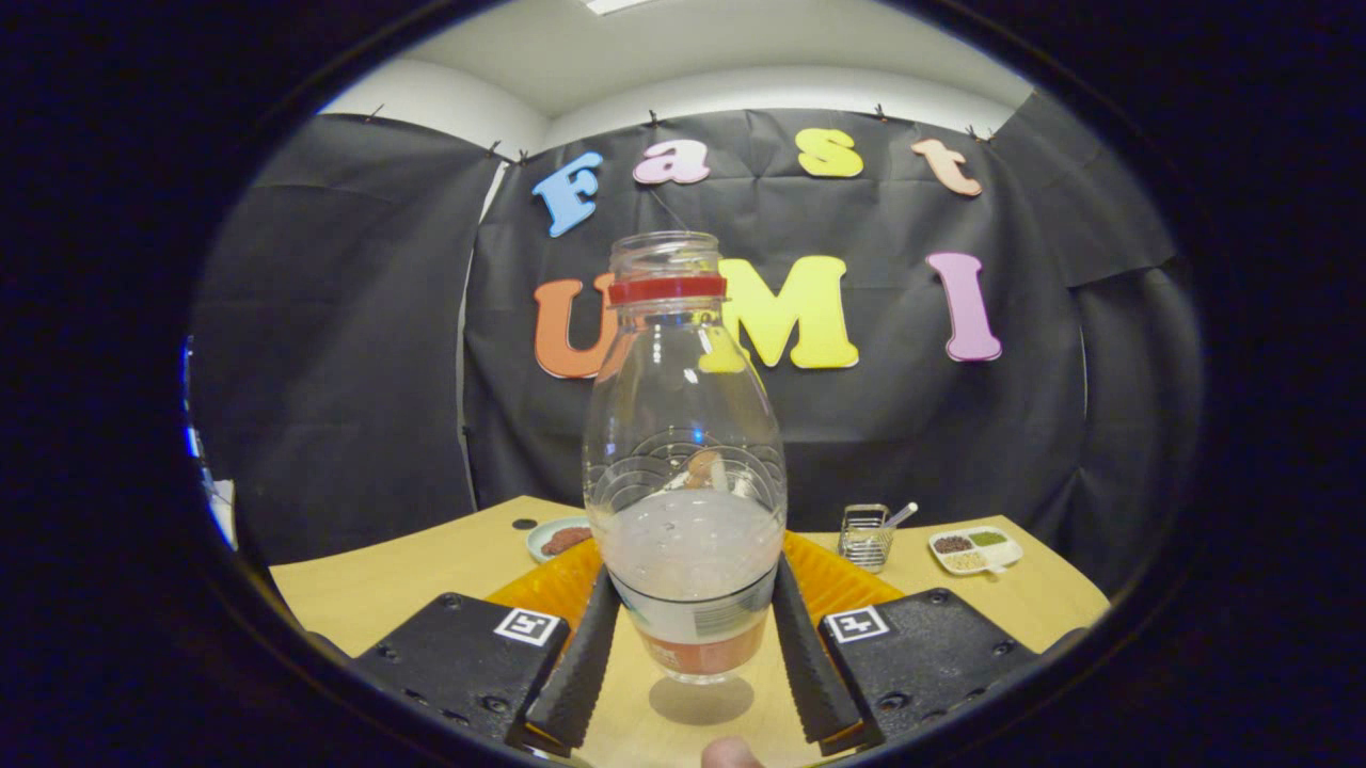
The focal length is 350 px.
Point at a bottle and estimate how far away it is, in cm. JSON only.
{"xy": [685, 473], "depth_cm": 8.5}
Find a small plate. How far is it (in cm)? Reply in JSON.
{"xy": [548, 529], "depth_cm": 56.8}
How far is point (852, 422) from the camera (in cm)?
65.5
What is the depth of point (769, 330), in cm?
72.7
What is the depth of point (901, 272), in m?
0.65
